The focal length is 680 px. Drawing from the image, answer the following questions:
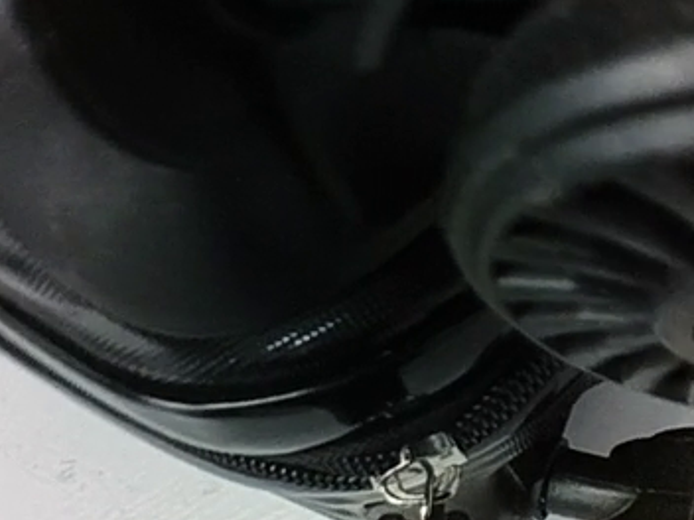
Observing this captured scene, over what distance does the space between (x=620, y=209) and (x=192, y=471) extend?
9.30 inches

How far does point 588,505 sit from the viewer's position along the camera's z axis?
0.144 meters

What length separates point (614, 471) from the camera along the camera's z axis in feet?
0.472

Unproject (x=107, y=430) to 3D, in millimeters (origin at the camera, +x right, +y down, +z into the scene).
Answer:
(-105, 75, 280)

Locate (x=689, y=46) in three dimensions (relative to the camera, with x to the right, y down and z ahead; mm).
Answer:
(23, -14, 40)

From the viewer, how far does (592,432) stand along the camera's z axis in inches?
7.99

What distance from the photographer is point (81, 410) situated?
0.959ft

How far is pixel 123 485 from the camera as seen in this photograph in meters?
0.262

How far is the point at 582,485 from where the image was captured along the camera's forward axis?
5.69 inches

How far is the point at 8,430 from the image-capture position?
0.993 ft

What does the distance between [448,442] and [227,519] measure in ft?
0.521

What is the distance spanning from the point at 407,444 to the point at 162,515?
7.09 inches

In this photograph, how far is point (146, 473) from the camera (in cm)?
26.1

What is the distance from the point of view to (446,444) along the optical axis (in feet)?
0.349

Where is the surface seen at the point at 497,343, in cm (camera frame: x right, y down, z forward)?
(2.3, 1.3, 10.0)
